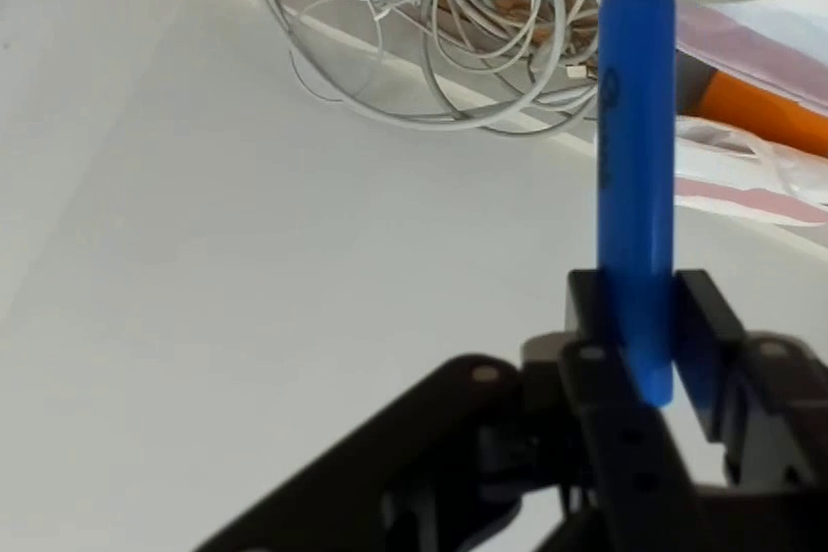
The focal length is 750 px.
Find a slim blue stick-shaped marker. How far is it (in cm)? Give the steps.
Position in the image: (635, 138)
Endpoints: (598, 133), (675, 135)
Apparent span = sqrt((675 - 598)**2 + (135 - 133)**2) = 77 px
Real span ~ 1.6 cm
Distance from the camera = focal length * real span / apparent span = 750 * 1.6 / 77 = 15.6 cm
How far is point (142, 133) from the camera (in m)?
0.54
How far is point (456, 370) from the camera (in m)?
0.12
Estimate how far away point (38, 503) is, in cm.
49.3
